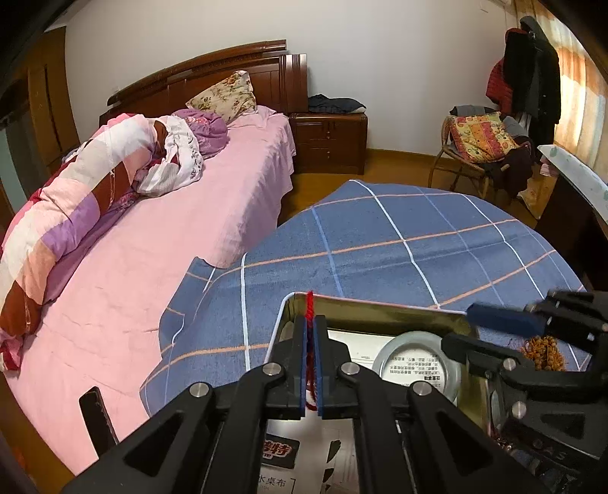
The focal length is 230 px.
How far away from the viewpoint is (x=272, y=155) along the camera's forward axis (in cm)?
94.0

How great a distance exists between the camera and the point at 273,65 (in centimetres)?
117.9

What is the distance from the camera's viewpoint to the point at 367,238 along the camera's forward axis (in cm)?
25.6

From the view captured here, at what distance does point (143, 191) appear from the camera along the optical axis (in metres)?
0.65

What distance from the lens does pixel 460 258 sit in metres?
0.23

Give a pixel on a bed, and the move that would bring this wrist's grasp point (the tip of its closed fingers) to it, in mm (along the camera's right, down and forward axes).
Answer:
[160,243], offset (-358, -80, 363)

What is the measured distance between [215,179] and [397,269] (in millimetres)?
698

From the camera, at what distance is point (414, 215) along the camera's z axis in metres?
0.28

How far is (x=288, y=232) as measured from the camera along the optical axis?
0.27 meters

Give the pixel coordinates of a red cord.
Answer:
[310, 304]

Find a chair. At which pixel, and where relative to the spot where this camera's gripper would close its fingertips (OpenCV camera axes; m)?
(466, 156), offset (0.907, -0.631, 0.865)

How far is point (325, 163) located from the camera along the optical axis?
1.55 meters

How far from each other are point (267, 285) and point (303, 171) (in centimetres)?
154.5

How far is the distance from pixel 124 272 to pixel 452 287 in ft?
2.04

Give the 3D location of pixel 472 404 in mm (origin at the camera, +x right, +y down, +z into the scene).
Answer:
(115, 98, 108)

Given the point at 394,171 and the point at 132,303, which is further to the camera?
the point at 394,171

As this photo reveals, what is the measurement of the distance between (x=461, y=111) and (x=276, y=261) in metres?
1.64

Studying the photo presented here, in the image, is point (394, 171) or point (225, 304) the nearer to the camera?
point (225, 304)

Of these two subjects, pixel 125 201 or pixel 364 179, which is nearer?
pixel 125 201

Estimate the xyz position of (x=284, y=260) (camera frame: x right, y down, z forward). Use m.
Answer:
(-0.022, -0.002, 0.237)
